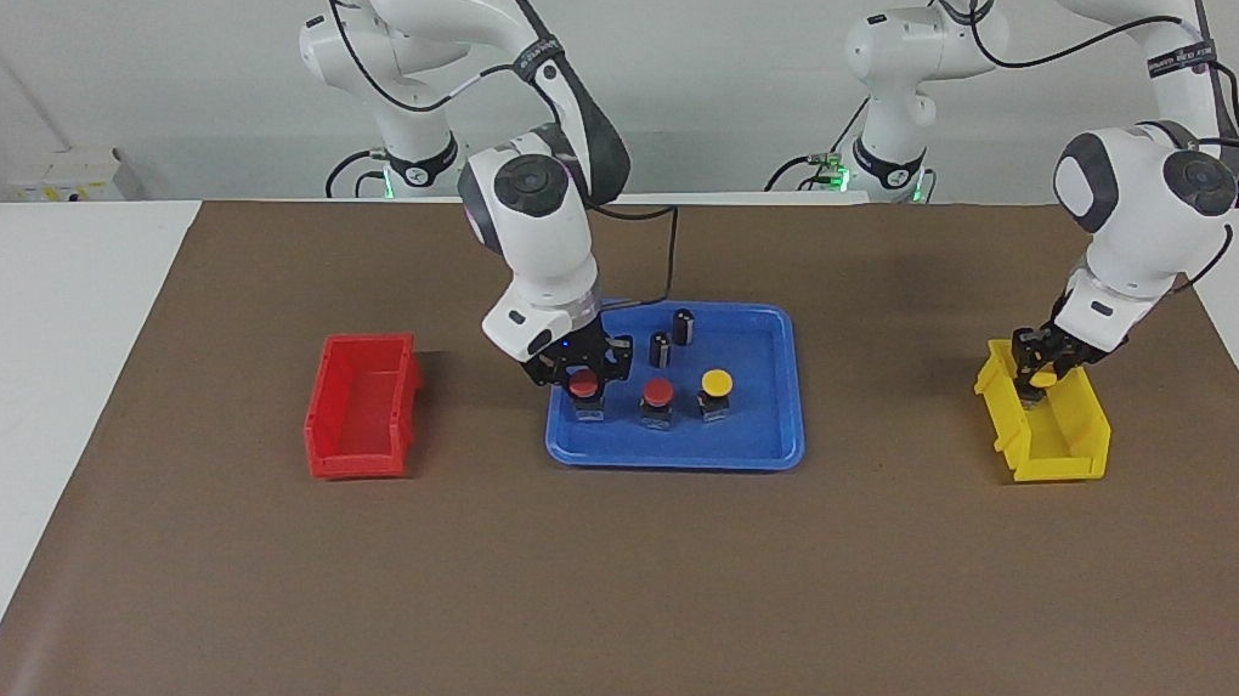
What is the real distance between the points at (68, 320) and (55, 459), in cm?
23.6
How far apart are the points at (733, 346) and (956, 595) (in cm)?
42.9
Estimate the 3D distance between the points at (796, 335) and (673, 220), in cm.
29.4
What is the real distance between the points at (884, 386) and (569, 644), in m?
0.544
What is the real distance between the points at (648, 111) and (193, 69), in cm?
104.3
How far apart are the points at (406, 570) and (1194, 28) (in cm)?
104.3
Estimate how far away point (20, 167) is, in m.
1.858
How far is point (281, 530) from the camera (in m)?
0.909
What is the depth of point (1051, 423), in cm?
100.7
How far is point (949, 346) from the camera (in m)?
1.082
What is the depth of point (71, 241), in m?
1.171
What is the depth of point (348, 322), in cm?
108.8
